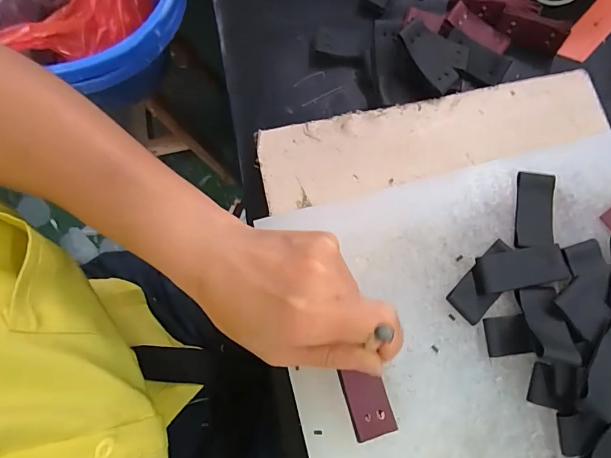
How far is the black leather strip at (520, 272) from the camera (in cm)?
27.6
